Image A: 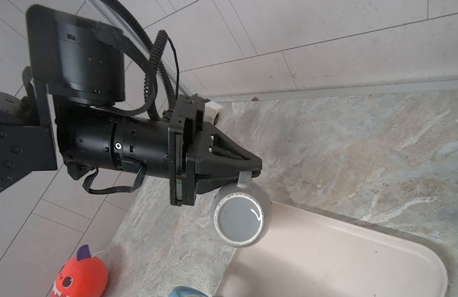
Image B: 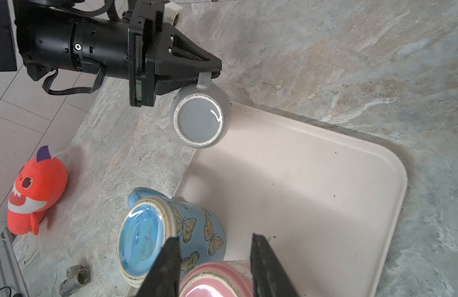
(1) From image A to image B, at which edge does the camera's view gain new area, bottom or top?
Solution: bottom
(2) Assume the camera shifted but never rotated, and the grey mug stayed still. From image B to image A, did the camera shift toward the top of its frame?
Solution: yes
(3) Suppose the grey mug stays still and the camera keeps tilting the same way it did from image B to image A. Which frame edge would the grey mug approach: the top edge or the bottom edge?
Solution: the bottom edge
